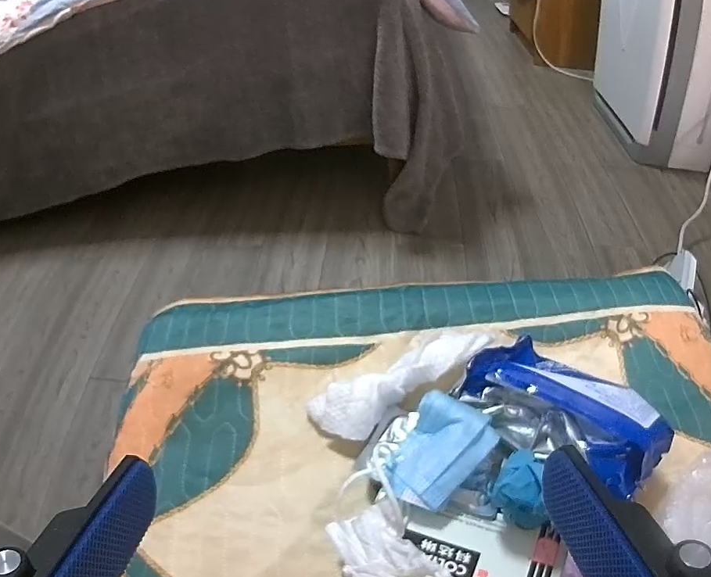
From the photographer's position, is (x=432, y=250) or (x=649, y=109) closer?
(x=432, y=250)

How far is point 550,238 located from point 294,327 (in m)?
0.592

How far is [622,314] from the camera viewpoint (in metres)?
0.373

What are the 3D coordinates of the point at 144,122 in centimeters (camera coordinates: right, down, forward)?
(-38.9, -31.5, 79.9)

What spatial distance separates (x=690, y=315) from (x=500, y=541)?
0.283m

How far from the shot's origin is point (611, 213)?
2.813 feet

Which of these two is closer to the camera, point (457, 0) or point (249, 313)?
point (249, 313)

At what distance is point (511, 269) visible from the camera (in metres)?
0.769

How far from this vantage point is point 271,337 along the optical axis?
395mm

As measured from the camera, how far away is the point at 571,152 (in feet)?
3.376

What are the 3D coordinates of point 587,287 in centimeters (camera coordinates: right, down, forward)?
(20.8, -0.4, 39.6)

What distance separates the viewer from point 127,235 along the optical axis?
0.939 metres

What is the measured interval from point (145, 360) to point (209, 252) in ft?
1.632

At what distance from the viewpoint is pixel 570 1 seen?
4.118 ft

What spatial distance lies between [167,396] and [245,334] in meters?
0.084

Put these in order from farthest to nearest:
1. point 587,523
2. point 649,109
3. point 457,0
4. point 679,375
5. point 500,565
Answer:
1. point 649,109
2. point 457,0
3. point 679,375
4. point 500,565
5. point 587,523

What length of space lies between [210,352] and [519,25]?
5.786 feet

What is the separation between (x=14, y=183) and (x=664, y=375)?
1236 millimetres

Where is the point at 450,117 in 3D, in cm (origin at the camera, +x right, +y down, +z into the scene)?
(18.0, -32.8, 87.0)

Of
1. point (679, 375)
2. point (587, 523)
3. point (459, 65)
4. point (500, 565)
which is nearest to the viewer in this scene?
point (587, 523)

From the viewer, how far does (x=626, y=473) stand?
23.1 centimetres

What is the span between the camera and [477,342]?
13.69 inches
